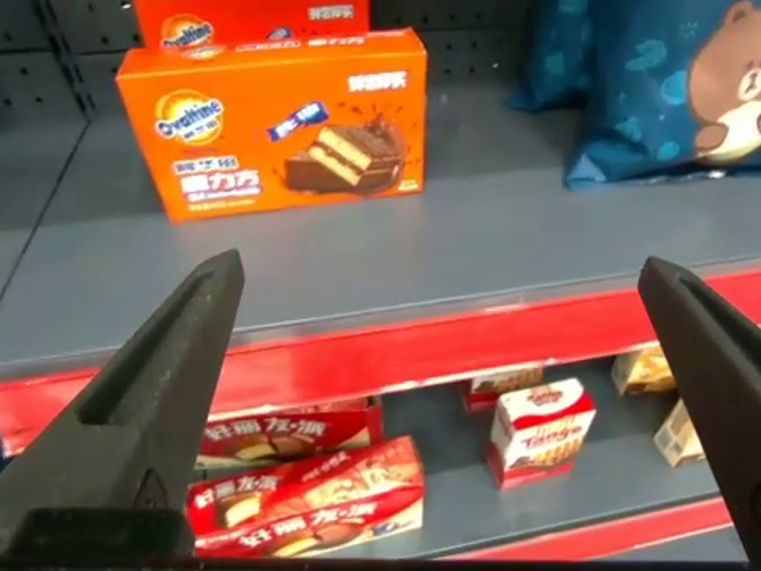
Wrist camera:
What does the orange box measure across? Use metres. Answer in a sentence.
That'd be about 0.103 m.
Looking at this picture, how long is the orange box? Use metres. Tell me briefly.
Roughly 0.174 m at its longest.
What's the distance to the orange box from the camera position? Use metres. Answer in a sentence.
It's roughly 0.314 m from the lens.
